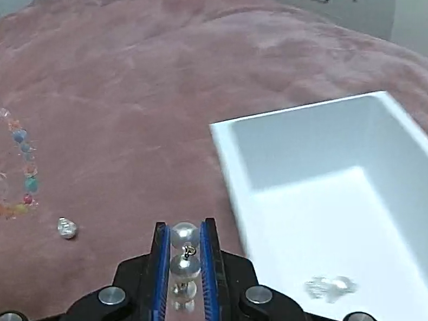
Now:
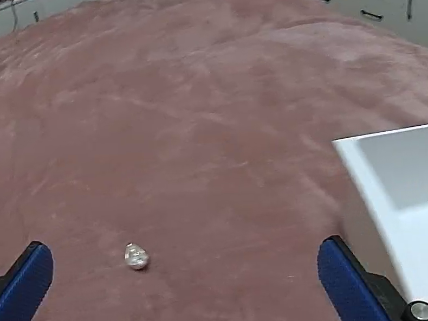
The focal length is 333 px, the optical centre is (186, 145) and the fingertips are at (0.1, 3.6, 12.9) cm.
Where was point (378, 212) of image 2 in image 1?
[237, 192]
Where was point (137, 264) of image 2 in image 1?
[68, 234]
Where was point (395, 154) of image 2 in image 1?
[270, 135]
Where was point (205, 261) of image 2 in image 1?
[120, 230]
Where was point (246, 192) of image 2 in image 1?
[158, 171]
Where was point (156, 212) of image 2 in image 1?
[85, 192]
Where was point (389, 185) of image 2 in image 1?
[254, 165]
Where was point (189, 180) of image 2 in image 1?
[112, 163]
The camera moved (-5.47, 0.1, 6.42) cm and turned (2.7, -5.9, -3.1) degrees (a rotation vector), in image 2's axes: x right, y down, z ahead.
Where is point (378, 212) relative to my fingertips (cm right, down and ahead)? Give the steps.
Match in image 1: (237, 192)
Lens distortion: too large to triangulate
Depth by eye ≈ 17.0 cm
Right of the camera ≈ 11.3 cm
Down from the camera ≈ 3.9 cm
From the fingertips = (right, down, depth) - fingertips = (11.3, 3.9, 17.0) - (0.1, 3.6, 12.9) = (11.2, 0.3, 4.1) cm
If I closed now, would that point be between the fingertips? no
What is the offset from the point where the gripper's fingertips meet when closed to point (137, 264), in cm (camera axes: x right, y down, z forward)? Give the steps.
Match in image 1: (68, 234)
Lens distortion: too large to triangulate
Depth by eye ≈ 27.6 cm
Right of the camera ≈ -4.3 cm
Down from the camera ≈ 10.4 cm
From the fingertips = (right, down, depth) - fingertips = (-4.3, 10.4, 27.6) - (0.1, 3.6, 12.9) = (-4.4, 6.8, 14.7) cm
If I closed now, would that point be between the fingertips? no
